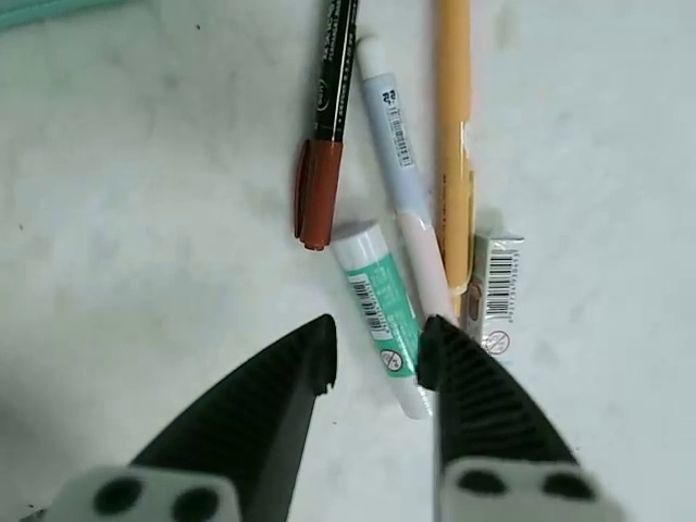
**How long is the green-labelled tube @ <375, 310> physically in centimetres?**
8.3 centimeters

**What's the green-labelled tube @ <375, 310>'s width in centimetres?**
1.9 centimeters

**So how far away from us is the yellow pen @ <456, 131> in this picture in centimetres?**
19.0 centimeters

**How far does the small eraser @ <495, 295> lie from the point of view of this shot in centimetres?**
19.5 centimeters

